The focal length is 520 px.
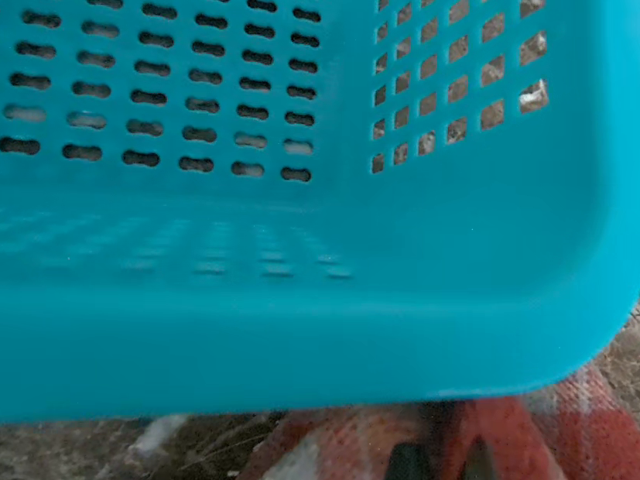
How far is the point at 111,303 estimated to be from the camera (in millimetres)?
70

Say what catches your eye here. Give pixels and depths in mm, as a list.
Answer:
- teal basket (180, 344): 70 mm

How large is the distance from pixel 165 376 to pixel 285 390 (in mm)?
14

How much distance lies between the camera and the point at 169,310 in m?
0.070

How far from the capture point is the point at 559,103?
92 mm

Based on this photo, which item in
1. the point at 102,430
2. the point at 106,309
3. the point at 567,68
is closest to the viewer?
the point at 106,309

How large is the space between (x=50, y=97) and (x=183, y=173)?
0.041 meters

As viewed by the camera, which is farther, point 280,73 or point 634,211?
point 280,73

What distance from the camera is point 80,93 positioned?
0.172m

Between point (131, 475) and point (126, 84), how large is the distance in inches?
4.15

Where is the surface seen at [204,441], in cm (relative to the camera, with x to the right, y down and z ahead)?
(-3.1, 5.4, 17.0)

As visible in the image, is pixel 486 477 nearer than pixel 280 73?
Yes

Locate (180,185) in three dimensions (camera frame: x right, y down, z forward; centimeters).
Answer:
(-4.0, -1.6, 17.1)

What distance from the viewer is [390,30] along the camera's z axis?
0.538 ft

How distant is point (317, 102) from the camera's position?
0.589 feet

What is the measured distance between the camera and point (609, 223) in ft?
0.263

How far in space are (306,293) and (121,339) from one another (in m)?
0.022

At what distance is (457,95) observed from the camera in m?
0.128
